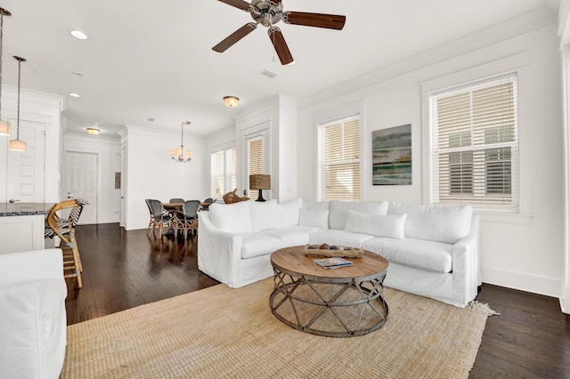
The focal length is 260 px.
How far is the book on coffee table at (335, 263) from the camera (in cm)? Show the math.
Edge pixels: (317, 265), (351, 261)
True size ≈ 29.0 cm
Size in the image = √((351 - 317)² + (265 - 261)²) = 34 px
Distance = focal length · true size / size in the image = 260 · 29.0 / 34 = 221.8 cm
